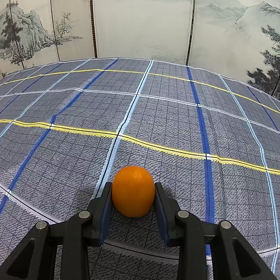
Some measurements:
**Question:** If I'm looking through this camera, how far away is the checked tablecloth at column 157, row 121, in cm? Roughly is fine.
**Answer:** About 19cm.

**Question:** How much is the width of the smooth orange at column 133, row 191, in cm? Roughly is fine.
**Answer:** About 3cm.

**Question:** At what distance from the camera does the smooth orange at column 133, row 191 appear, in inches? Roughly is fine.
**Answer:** Looks like 4in.

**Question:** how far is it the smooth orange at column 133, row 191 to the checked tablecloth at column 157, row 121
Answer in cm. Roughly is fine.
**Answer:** Roughly 12cm.

